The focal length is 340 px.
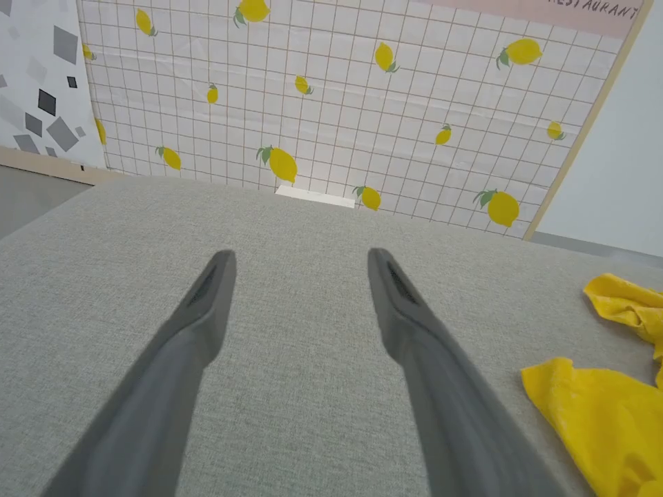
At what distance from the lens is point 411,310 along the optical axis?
85 mm

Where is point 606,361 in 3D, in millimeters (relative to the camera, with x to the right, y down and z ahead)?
(201, 83, 268)

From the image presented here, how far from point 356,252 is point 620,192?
3.537ft

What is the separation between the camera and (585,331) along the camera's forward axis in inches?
11.51

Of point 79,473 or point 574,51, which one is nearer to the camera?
point 79,473

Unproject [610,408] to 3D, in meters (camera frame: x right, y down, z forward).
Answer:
(0.159, 0.092, 0.207)

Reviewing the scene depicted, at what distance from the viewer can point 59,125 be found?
2.921 ft

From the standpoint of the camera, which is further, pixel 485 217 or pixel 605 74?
pixel 485 217

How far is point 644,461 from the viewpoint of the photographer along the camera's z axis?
189 mm

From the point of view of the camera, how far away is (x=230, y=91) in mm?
808

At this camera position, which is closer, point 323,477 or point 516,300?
point 323,477

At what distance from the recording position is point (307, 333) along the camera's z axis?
23.7 centimetres

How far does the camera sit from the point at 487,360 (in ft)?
0.811

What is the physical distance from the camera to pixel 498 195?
88.9 cm

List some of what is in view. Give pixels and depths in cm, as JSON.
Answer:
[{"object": "shirt", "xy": [644, 415], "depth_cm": 21.0}, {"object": "speckled panel", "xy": [14, 76], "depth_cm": 81.5}, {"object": "lemon-print grid panel", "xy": [331, 90], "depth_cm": 79.2}]

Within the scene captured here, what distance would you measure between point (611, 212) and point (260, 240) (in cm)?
116.5

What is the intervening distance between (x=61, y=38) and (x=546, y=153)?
123.8cm

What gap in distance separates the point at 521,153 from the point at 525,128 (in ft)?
0.189
